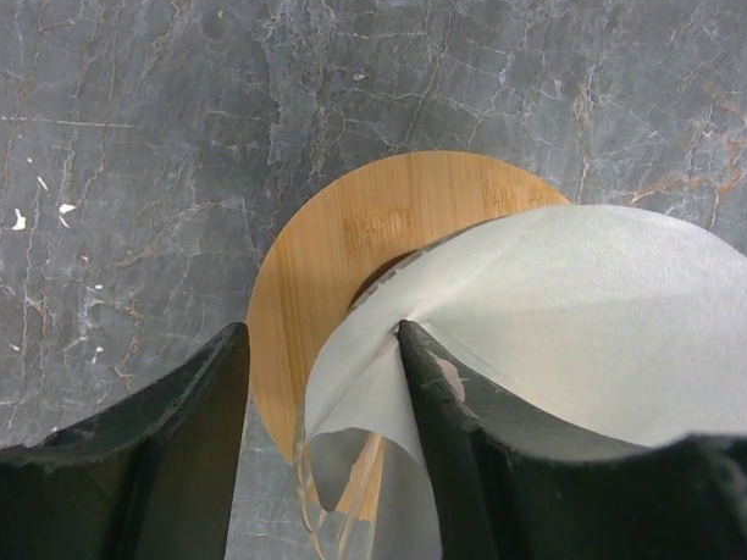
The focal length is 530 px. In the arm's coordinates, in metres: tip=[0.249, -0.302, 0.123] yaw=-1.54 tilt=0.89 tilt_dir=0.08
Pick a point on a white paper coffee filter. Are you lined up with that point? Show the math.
White paper coffee filter: at (551, 272)
Going straight down, the gripper lands at: (324, 328)
Error right in the picture ≈ 0.062 m
Error up in the picture ≈ 0.017 m
Picture right, in the arm's axes = (cos(yaw), sin(yaw)) = (cos(-1.54), sin(-1.54)) = (0.031, -1.000)
Picture up, in the arm's axes = (-sin(yaw), cos(yaw)) = (1.000, 0.031)
Move = error right * picture right + error up * picture up = 0.062 * (0.031, -1.000) + 0.017 * (1.000, 0.031) = (0.019, -0.061) m
New position = tip + move = (0.249, -0.302) + (0.019, -0.061) = (0.268, -0.363) m
Distance to move = sqrt(0.019^2 + (-0.061)^2) = 0.064 m
Lined up (within 0.02 m)? 0.064 >= 0.02, so no
